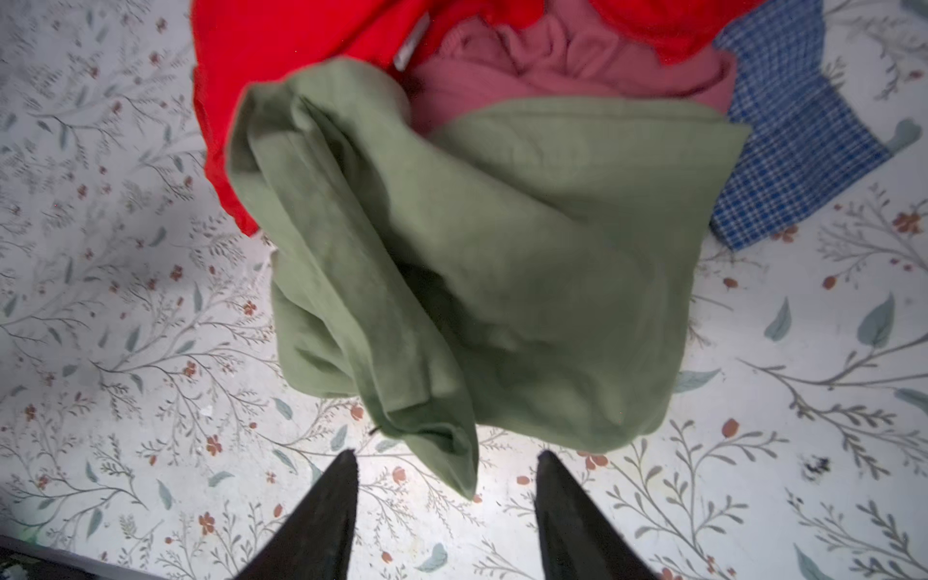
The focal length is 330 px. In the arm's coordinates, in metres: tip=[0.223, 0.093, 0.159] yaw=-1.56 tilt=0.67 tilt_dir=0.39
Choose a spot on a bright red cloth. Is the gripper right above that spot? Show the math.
Bright red cloth: pixel (256, 39)
Spot straight below the gripper: (471, 432)
Error right in the picture ≈ -0.119 m
Error up in the picture ≈ 0.190 m
Picture right, in the arm's axes = (cos(yaw), sin(yaw)) = (cos(-1.56), sin(-1.56)) = (0.011, -1.000)
Picture up, in the arm's axes = (-sin(yaw), cos(yaw)) = (1.000, 0.011)
Move = error right × picture right + error up × picture up = -0.119 × (0.011, -1.000) + 0.190 × (1.000, 0.011) = (0.189, 0.121) m
Target = tip + move = (0.223, 0.093) + (0.189, 0.121) = (0.412, 0.214) m
Length of the move = √(0.189² + 0.121²) = 0.224 m
Lined up (within 0.02 m)? 0.224 ≥ 0.02, so no
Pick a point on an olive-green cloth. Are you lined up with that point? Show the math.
Olive-green cloth: pixel (485, 258)
Spot straight below the gripper: (471, 432)
Error right in the picture ≈ 0.004 m
Error up in the picture ≈ 0.069 m
Picture right, in the arm's axes = (cos(yaw), sin(yaw)) = (cos(-1.56), sin(-1.56)) = (0.011, -1.000)
Picture up, in the arm's axes = (-sin(yaw), cos(yaw)) = (1.000, 0.011)
Move = error right × picture right + error up × picture up = 0.004 × (0.011, -1.000) + 0.069 × (1.000, 0.011) = (0.069, -0.003) m
Target = tip + move = (0.223, 0.093) + (0.069, -0.003) = (0.292, 0.090) m
Length of the move = √(0.069² + (-0.003)²) = 0.069 m
Lined up (within 0.02 m)? 0.069 ≥ 0.02, so no
